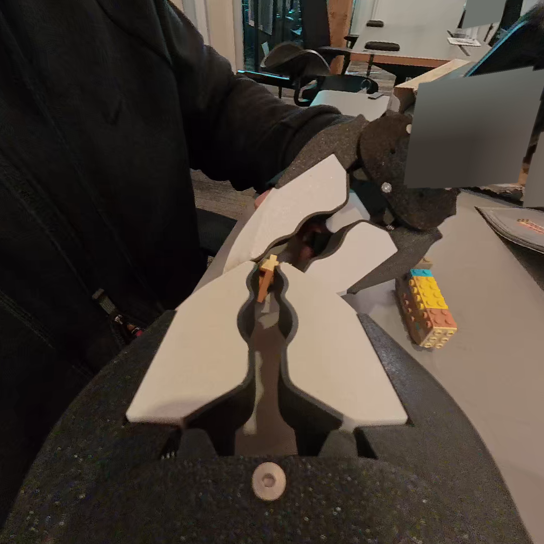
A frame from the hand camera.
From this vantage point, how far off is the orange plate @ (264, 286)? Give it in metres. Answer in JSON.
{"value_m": 0.136}

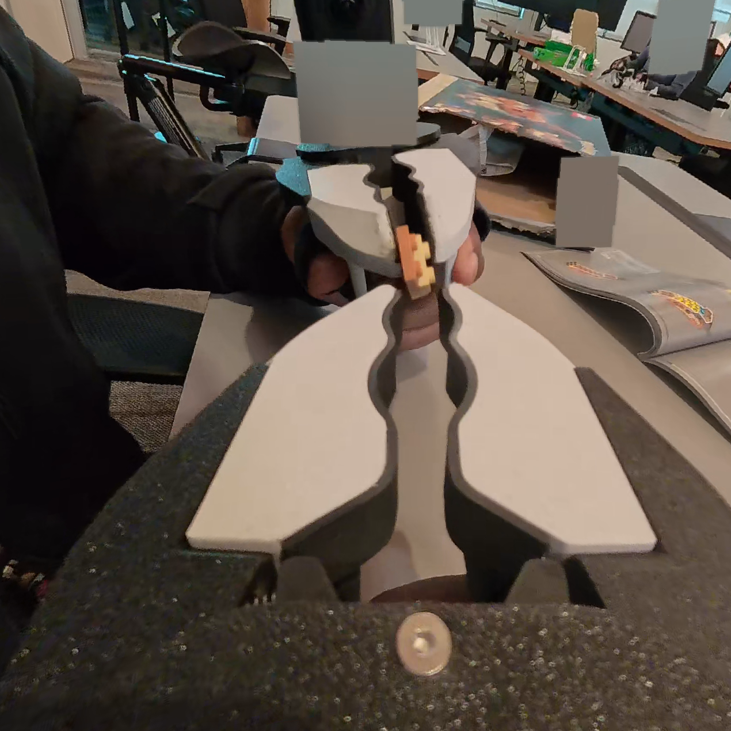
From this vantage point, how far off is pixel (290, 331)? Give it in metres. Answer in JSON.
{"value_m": 0.311}

